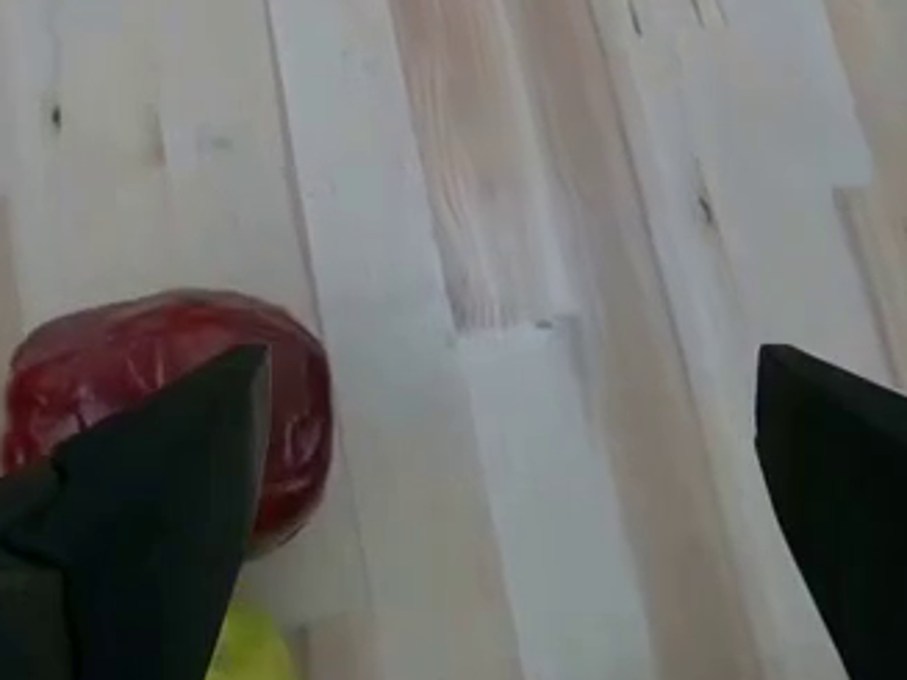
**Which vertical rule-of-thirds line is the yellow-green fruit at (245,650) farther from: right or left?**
right

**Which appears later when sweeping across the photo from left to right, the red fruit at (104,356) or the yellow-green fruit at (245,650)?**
the yellow-green fruit

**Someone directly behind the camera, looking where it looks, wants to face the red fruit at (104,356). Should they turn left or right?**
left

